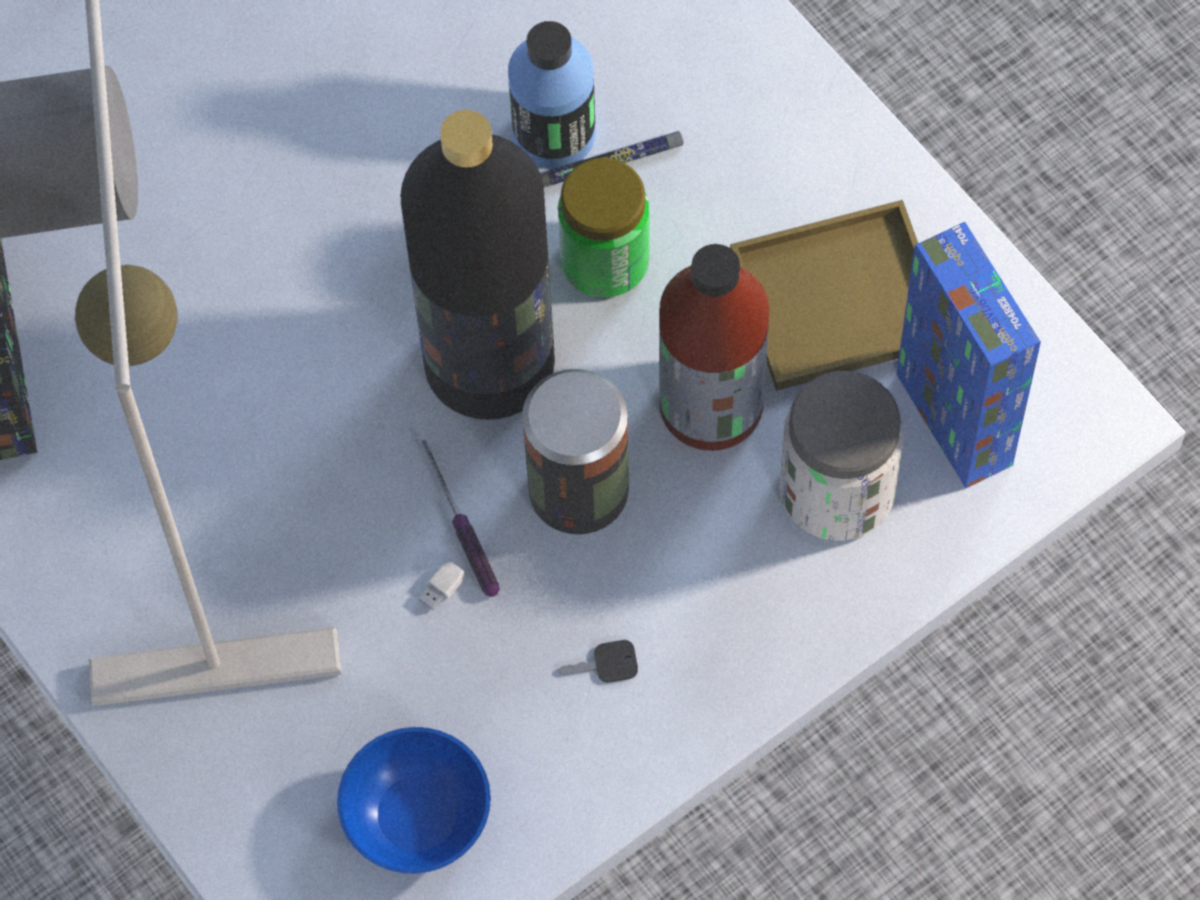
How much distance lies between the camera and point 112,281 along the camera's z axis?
1.891 metres

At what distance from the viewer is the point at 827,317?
235.4cm

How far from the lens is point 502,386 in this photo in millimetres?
2286

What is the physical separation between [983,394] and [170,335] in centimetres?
52.8

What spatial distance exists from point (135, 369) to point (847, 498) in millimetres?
492

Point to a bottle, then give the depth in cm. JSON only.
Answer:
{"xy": [552, 96], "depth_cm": 232.4}

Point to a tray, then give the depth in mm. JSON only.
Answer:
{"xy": [833, 291], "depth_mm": 2362}

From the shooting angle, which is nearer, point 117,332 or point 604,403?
point 117,332

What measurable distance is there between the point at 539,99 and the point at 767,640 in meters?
0.390

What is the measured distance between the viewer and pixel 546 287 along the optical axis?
2223 millimetres

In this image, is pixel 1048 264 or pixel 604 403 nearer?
pixel 604 403

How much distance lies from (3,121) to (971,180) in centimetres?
161.3

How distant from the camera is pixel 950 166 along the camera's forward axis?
3416mm

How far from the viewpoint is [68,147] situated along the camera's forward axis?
6.397 feet

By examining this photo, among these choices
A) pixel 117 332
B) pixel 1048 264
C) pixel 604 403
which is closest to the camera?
pixel 117 332

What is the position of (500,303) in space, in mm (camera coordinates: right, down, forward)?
(-62, -91, 2178)

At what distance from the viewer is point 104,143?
75.83 inches

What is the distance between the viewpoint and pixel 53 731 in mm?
3192

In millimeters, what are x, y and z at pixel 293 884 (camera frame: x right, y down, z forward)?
(-192, 273, 2201)
